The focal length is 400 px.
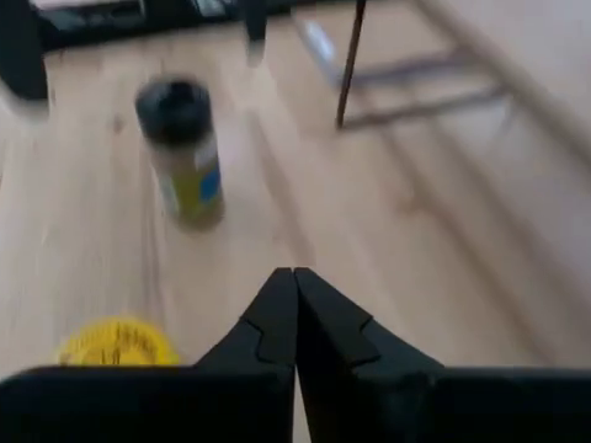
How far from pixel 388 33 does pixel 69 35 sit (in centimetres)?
37.3

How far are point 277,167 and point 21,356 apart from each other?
0.234 metres

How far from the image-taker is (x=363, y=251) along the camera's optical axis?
0.300 meters

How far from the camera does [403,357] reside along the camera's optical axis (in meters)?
0.062

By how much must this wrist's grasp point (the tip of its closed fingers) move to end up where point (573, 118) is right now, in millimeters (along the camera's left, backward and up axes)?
(-105, -51, 57)

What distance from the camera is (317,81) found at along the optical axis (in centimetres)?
42.7

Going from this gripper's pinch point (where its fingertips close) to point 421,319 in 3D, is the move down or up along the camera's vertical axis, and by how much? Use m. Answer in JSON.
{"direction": "down", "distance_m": 0.046}

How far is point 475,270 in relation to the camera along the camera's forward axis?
0.296 meters

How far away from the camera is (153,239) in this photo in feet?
0.971

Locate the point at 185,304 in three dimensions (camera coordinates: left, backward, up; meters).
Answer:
(0.075, -0.266, -0.056)

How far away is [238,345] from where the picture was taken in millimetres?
63

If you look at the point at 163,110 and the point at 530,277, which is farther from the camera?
the point at 530,277

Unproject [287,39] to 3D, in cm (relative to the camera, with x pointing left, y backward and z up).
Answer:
(1.0, -47.6, 21.7)

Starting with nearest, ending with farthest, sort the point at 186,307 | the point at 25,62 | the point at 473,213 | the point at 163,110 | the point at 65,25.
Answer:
the point at 25,62, the point at 163,110, the point at 186,307, the point at 473,213, the point at 65,25

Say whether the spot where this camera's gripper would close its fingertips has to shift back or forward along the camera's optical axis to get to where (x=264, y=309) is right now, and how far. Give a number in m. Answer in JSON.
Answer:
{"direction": "back", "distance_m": 0.033}

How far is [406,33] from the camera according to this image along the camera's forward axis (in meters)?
0.480

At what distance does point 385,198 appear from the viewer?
33.2 cm

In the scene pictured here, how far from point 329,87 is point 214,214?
0.203 meters

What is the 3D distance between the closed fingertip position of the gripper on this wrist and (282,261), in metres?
0.181

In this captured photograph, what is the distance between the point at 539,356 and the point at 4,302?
35.2cm

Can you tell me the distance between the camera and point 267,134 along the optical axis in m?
0.373

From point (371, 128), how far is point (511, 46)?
196 mm

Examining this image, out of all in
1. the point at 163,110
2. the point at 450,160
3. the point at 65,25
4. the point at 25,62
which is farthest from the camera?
the point at 65,25

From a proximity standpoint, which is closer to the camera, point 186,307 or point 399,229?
point 186,307

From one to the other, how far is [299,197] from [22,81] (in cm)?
24.6

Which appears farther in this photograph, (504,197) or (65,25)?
(65,25)

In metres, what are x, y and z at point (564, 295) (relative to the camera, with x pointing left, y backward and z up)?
(-0.180, -0.288, -0.050)
